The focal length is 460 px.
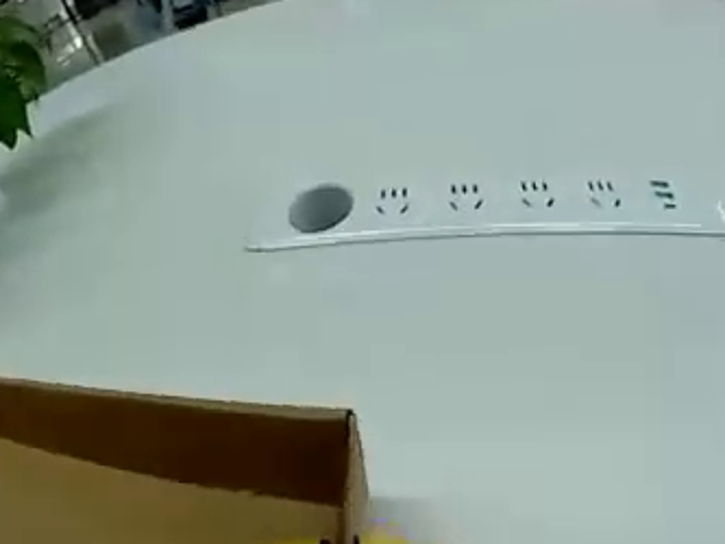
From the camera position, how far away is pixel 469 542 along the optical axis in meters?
0.15

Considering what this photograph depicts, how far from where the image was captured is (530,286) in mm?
215

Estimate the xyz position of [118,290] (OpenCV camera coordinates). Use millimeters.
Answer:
(-165, 8, 281)

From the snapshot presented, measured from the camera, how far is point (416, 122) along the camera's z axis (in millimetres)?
326

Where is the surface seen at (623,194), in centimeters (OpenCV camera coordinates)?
(15.7, -5.1, 24.3)

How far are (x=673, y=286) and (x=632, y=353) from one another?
0.05 meters

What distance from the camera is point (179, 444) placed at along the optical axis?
0.14 meters

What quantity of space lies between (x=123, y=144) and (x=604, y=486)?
512mm

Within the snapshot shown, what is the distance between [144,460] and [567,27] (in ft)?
1.75

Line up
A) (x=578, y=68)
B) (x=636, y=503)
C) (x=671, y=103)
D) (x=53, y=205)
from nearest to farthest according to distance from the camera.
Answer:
(x=636, y=503)
(x=671, y=103)
(x=578, y=68)
(x=53, y=205)

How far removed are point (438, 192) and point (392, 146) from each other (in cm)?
6.2

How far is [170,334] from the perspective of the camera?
244mm

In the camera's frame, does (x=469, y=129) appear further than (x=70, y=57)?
No

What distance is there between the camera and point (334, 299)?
0.23m

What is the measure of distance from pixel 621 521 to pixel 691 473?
39 millimetres

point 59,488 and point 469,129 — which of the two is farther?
point 469,129

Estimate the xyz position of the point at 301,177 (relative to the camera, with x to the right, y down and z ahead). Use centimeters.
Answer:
(-4.1, -6.6, 31.1)

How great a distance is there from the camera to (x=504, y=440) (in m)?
0.17

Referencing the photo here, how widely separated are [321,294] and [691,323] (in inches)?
7.53

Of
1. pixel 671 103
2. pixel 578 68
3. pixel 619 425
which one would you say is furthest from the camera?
pixel 578 68

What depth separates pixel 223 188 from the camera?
1.069 feet

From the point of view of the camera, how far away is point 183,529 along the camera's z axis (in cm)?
13.0

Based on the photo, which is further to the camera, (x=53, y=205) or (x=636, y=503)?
(x=53, y=205)
